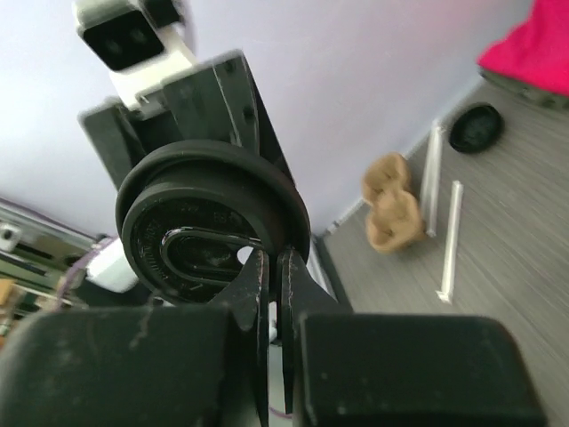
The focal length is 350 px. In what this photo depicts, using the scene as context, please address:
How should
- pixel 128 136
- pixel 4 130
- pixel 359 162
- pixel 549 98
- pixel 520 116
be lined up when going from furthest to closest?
pixel 359 162, pixel 4 130, pixel 520 116, pixel 549 98, pixel 128 136

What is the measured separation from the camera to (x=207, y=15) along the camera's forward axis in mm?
589

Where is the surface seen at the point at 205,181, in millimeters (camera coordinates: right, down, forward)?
(-30, -12, 130)

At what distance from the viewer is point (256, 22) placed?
60.9cm

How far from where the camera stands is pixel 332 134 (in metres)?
0.766

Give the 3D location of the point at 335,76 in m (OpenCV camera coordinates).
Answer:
(0.099, -0.271, 0.691)

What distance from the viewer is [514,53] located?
1.878 feet

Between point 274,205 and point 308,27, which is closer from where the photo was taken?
point 274,205

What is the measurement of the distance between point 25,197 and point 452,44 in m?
0.927

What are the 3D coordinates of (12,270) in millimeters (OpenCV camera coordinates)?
(-2835, 597, 3564)

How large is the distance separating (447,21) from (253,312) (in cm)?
77.0

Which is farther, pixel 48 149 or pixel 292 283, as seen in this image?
pixel 48 149

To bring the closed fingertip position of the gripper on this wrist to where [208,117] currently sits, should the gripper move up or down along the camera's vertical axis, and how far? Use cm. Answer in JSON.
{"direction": "up", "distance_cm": 7.9}

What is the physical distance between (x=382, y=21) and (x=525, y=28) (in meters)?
0.239

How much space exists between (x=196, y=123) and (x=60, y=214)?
688 mm

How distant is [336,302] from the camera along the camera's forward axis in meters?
0.086

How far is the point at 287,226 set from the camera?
14.6cm

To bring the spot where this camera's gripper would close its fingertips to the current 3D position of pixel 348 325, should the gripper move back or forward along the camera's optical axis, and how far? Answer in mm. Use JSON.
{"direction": "back", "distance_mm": 113}

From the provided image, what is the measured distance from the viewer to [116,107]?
223 mm

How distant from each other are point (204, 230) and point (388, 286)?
0.547 meters

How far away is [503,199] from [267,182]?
1.721 feet

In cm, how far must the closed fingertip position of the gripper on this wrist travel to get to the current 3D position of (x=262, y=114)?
13.1

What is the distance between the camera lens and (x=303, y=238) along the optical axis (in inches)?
5.91

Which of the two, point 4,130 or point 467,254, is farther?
point 4,130

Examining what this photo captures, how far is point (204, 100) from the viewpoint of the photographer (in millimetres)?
220

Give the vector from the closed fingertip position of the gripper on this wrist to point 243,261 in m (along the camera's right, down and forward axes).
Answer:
(-0.016, 0.003, 0.003)

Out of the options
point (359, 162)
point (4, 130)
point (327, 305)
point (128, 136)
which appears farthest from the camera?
point (359, 162)
